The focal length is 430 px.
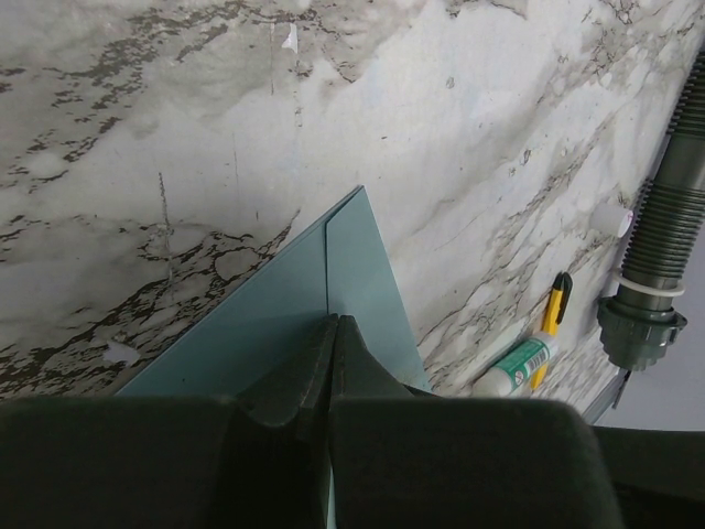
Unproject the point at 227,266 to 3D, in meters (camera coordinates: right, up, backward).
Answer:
(-0.035, 0.001, -0.116)

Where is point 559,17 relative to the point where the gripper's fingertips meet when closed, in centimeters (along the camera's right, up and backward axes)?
(9.1, 12.4, -2.8)

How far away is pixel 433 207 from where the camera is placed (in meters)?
0.169

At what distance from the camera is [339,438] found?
0.106 ft

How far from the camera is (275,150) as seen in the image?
0.112 m

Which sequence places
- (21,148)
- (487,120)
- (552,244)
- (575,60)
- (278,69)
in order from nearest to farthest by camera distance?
(21,148) < (278,69) < (487,120) < (575,60) < (552,244)

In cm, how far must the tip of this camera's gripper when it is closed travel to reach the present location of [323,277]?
1.9

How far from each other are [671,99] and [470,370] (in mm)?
263

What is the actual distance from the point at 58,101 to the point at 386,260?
10.8cm

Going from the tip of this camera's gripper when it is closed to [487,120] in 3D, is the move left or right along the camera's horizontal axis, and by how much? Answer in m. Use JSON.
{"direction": "right", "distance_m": 0.059}

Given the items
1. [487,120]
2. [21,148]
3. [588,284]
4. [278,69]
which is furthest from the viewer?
[588,284]

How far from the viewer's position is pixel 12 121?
7.4cm

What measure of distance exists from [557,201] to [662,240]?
0.172 m

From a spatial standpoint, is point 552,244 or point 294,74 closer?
point 294,74

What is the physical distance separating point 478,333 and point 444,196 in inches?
4.18

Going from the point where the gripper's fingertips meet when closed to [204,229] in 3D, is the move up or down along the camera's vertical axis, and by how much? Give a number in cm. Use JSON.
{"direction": "up", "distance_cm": 2.9}

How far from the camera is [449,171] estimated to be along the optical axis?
0.167 m

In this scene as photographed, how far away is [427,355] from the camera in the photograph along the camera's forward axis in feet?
0.704

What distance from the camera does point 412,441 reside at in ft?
0.106

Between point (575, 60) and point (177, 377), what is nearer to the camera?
point (177, 377)

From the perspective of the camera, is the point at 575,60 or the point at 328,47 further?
the point at 575,60

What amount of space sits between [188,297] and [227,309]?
1.2 cm

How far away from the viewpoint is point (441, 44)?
0.451 ft

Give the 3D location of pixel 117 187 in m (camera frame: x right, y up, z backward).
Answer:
(-0.050, 0.017, -0.090)

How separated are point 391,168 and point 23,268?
104 mm

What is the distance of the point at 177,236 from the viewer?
10.3 cm

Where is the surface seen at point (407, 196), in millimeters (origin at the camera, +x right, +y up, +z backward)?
(18, 26, -156)
